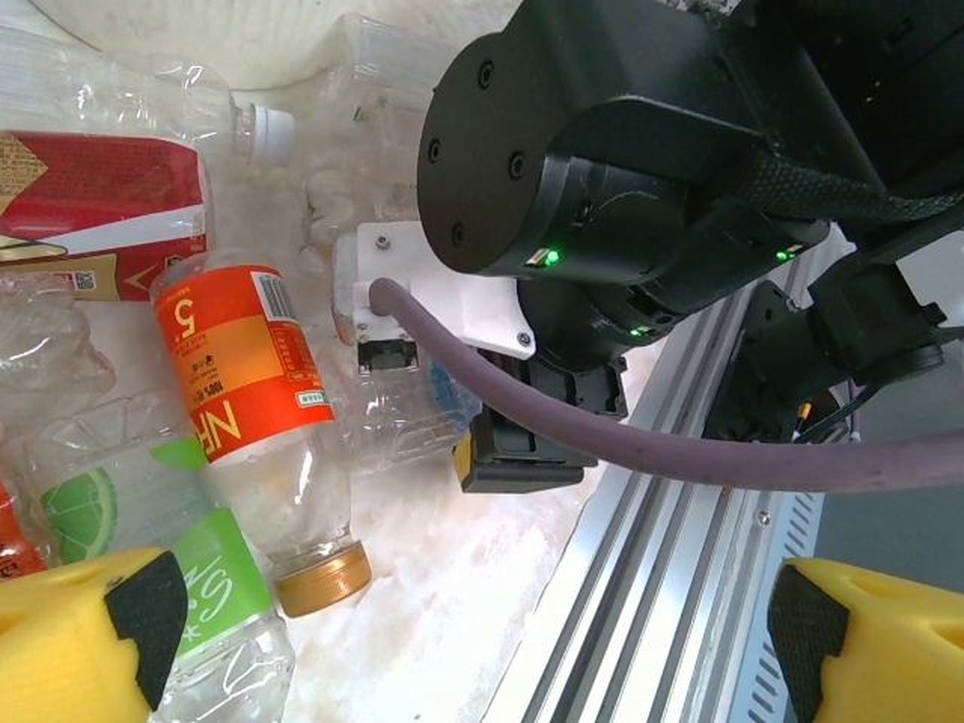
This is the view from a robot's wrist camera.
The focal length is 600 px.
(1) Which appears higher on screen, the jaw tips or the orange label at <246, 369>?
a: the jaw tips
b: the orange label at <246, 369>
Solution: b: the orange label at <246, 369>
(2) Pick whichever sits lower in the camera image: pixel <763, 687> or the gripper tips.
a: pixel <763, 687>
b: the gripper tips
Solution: a: pixel <763, 687>
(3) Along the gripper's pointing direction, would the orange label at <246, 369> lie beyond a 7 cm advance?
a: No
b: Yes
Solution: b: Yes
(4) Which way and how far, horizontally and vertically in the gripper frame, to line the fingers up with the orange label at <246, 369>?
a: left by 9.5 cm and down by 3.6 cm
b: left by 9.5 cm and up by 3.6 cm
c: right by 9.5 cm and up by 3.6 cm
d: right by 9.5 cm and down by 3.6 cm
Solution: a: left by 9.5 cm and down by 3.6 cm
